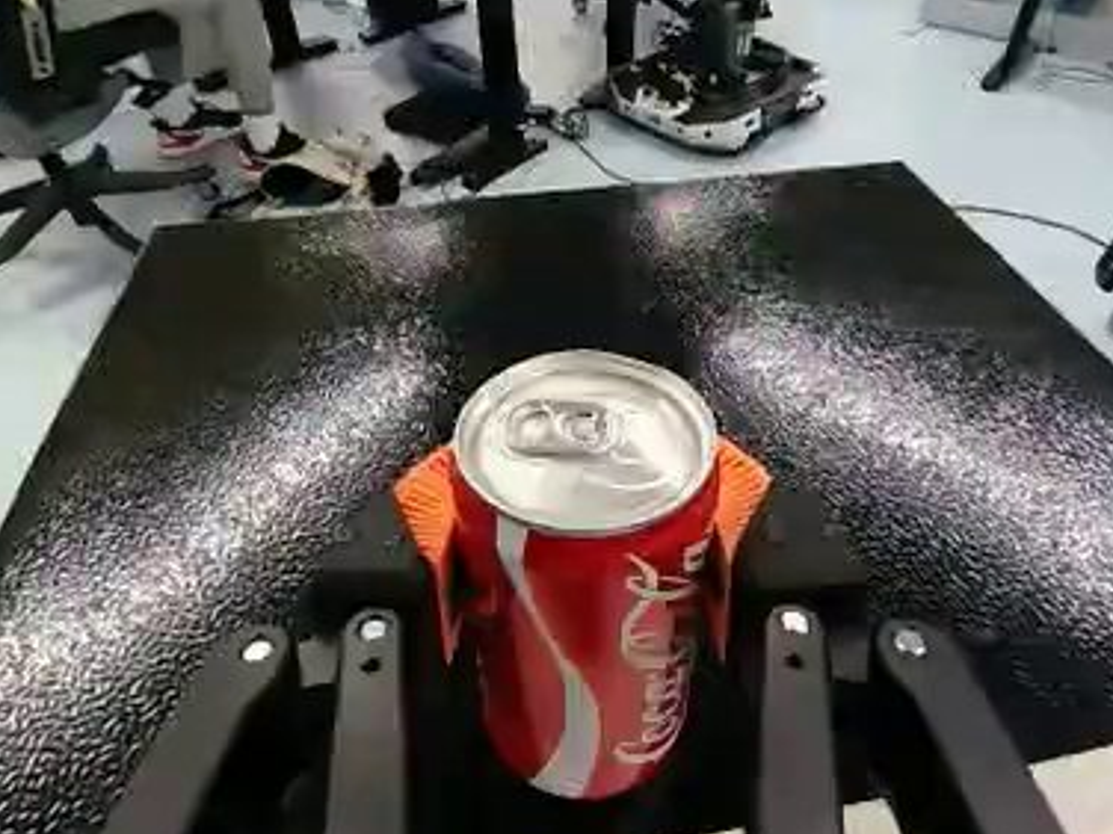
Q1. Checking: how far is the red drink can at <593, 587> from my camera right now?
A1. ~134 millimeters.

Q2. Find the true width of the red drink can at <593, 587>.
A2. ~46 millimeters.

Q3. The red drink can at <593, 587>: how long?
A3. ~108 millimeters.

